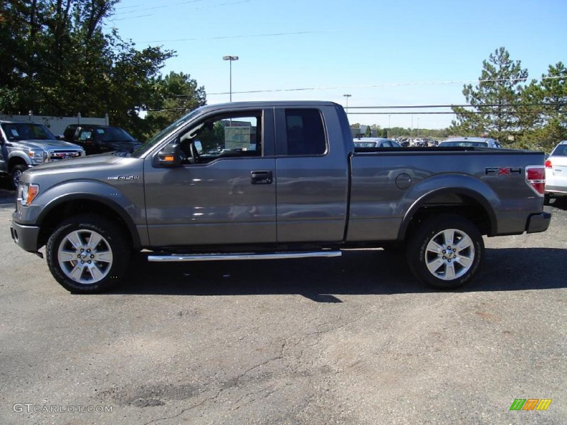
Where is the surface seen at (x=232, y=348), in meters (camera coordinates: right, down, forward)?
(-0.42, 1.12, 4.15)

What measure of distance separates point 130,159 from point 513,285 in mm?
4522

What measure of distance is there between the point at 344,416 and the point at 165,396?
1205 mm

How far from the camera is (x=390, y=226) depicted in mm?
5465

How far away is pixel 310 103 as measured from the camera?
552 cm

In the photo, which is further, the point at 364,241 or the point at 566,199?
the point at 566,199

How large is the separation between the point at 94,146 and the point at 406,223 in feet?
49.3

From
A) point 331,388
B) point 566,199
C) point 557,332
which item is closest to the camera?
point 331,388

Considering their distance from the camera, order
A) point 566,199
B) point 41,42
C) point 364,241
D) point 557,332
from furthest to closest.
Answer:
point 41,42 > point 566,199 > point 364,241 > point 557,332

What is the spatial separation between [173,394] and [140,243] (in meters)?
2.25

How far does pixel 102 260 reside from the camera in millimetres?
5359

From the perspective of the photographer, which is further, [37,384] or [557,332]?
[557,332]

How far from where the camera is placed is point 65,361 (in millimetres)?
3914

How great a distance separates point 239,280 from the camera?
5.96 meters

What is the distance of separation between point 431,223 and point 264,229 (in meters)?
1.84

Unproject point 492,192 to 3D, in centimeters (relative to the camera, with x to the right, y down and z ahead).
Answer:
(229, -22, 552)

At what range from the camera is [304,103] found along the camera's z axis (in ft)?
18.1

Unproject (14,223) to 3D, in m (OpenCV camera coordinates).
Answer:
(-2.92, 0.12, 5.46)

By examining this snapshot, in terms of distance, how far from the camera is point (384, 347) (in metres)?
4.16

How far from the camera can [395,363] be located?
388 cm

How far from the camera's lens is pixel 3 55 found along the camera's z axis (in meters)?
19.6

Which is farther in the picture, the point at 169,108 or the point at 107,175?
the point at 169,108

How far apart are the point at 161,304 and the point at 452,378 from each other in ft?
9.60
